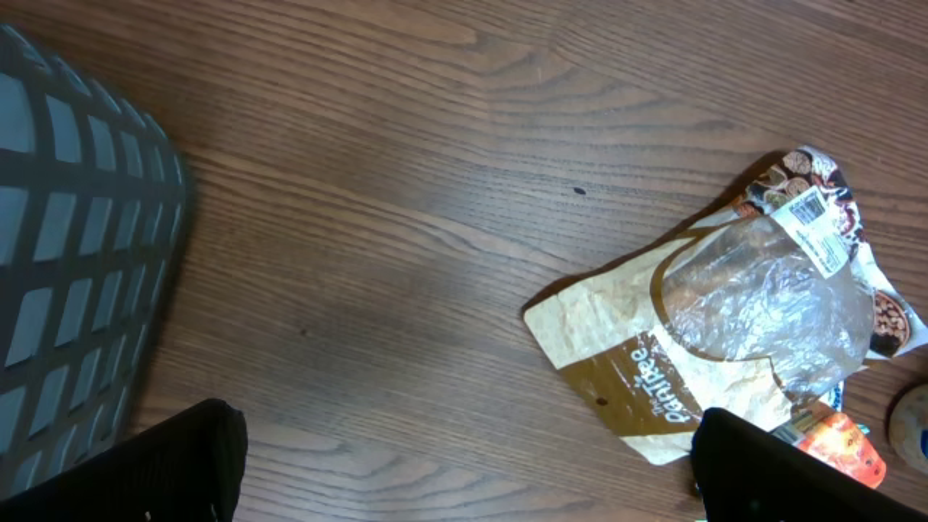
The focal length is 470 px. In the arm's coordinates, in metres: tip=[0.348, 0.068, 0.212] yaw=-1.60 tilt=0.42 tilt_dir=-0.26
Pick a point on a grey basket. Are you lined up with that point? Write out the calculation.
Grey basket: at (94, 181)
Spot straight below the gripper: (431, 295)
Offset right in the image ~ -0.135 m
Offset up in the image ~ 0.059 m
Image right, in the arm's axes = (cos(yaw), sin(yaw)) = (cos(-1.60), sin(-1.60)) = (-0.029, -1.000)
Image up, in the arm's axes = (-sin(yaw), cos(yaw)) = (1.000, -0.029)
Move = offset right * image right + offset up * image up = -0.135 * (-0.029, -1.000) + 0.059 * (1.000, -0.029) = (0.063, 0.133) m
Goal = tip + move = (0.348, 0.068) + (0.063, 0.133) = (0.411, 0.201) m
Length of the move = sqrt(0.063**2 + 0.133**2) = 0.147 m
Lined up (within 0.02 m)? 0.147 >= 0.02, so no
